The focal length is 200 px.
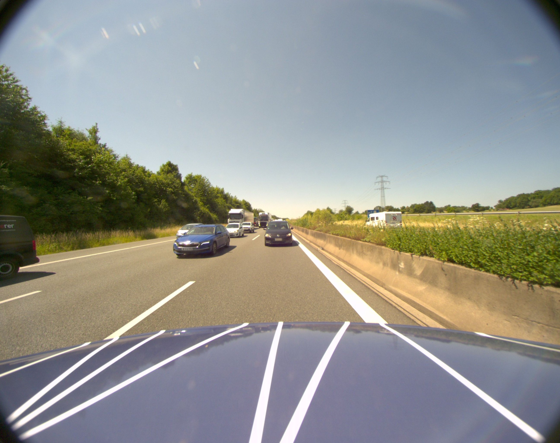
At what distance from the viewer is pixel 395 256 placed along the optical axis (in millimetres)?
4173

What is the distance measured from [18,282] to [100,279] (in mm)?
2389

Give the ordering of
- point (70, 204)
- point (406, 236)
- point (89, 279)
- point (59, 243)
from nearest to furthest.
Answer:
point (406, 236)
point (89, 279)
point (59, 243)
point (70, 204)

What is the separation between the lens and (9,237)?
5.92 metres

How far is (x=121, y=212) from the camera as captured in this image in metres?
21.8

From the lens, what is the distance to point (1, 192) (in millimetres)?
11491

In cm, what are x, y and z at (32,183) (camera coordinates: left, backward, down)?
(1872, -1481, -299)

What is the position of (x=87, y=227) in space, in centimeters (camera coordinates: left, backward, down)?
(1783, -1810, 33)

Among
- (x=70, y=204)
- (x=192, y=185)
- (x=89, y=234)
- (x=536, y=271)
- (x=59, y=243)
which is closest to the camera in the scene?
(x=536, y=271)

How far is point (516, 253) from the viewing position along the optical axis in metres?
2.28

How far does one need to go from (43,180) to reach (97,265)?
1673 cm

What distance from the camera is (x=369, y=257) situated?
538cm

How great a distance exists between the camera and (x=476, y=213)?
89.1 ft

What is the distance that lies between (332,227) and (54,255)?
16.4 metres

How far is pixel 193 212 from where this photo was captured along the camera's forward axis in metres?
42.4

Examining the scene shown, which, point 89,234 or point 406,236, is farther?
point 89,234

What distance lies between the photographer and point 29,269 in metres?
6.37

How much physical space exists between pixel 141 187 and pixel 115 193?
900cm

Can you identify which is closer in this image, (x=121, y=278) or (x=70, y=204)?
(x=121, y=278)

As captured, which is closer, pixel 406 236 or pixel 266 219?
pixel 406 236

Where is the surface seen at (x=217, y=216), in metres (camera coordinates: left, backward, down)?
(16.82, -51.75, -1.95)

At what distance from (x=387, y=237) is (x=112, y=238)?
19.9 m

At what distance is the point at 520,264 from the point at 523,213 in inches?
1225
